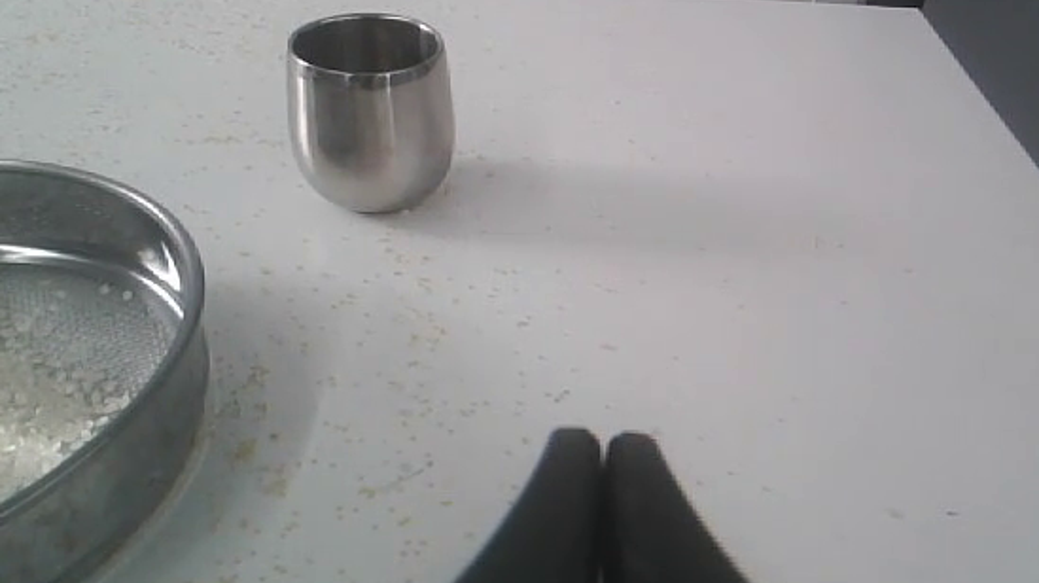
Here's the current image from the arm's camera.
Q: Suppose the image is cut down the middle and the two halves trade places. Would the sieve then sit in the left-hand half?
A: no
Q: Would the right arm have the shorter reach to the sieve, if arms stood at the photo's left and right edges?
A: no
